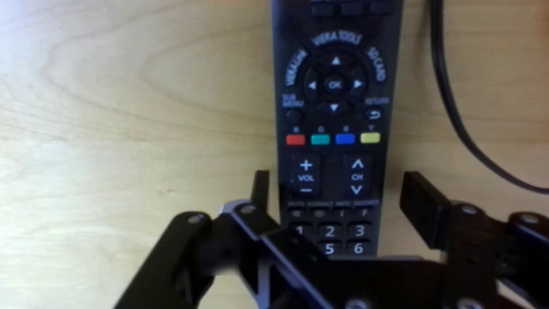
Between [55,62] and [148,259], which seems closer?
[148,259]

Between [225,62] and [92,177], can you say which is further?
[92,177]

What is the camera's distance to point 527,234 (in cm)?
10.6

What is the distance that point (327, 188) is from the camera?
0.469 ft

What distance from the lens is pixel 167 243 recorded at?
99 millimetres

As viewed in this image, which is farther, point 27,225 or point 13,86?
point 27,225

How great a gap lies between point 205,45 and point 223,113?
3.3 cm

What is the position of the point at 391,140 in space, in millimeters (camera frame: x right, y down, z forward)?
(58, -8, 159)

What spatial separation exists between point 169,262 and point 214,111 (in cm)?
8.4

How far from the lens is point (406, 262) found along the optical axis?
95mm

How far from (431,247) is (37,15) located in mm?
203

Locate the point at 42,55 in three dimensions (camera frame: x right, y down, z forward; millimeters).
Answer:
(-111, -47, 149)

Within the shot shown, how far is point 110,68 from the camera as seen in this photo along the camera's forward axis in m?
0.150

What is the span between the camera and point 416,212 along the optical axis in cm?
14.7

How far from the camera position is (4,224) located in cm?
18.7

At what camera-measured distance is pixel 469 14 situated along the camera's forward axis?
137mm

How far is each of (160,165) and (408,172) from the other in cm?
12.9

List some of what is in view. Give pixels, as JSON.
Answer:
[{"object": "thin black cable", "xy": [450, 103]}]
